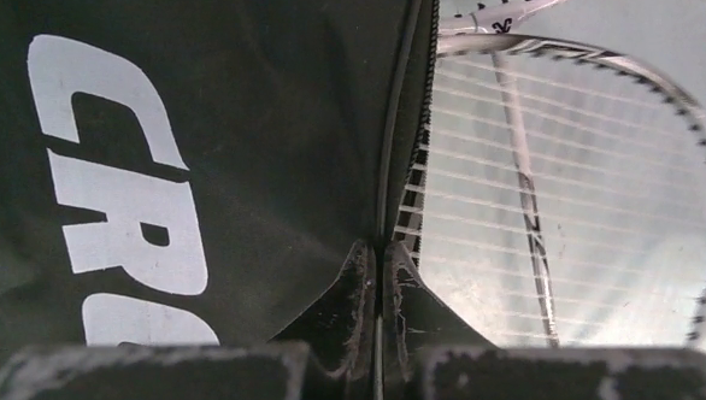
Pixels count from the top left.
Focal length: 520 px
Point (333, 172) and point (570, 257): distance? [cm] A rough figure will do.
14cm.
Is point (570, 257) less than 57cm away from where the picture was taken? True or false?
True.
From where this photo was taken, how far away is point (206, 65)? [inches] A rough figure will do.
8in.
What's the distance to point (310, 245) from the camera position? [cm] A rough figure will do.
22cm.
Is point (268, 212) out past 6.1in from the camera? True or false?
True.
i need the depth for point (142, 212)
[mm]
205mm.
